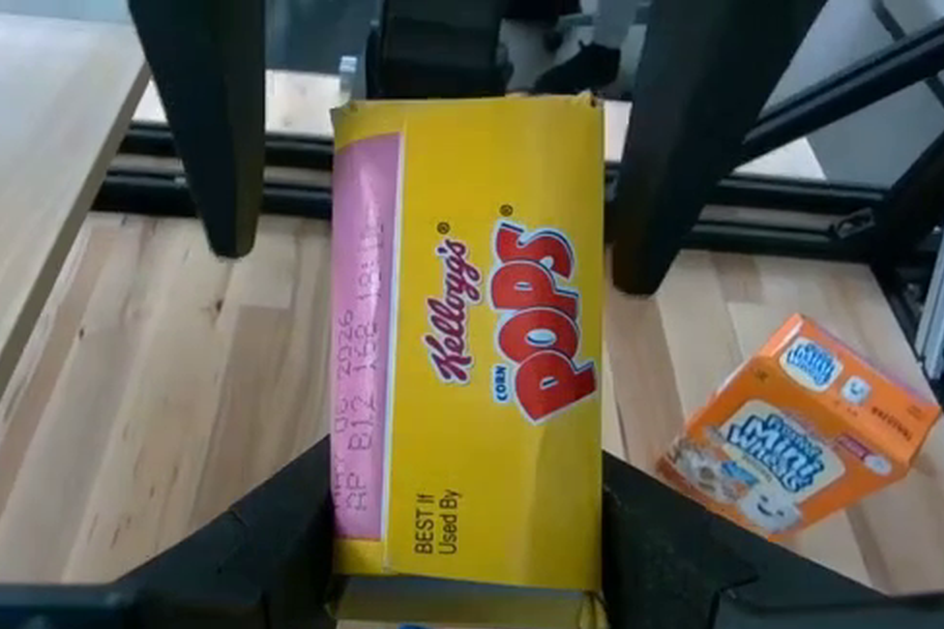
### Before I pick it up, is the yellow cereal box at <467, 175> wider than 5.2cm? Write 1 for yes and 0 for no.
0

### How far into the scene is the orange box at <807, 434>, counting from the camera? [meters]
About 0.289m from the camera.

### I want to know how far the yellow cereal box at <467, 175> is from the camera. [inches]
3.2in from the camera.

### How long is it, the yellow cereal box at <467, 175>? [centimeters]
Roughly 6.8cm.

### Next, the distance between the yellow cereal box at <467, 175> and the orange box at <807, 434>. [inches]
Somewhere around 11.1in.

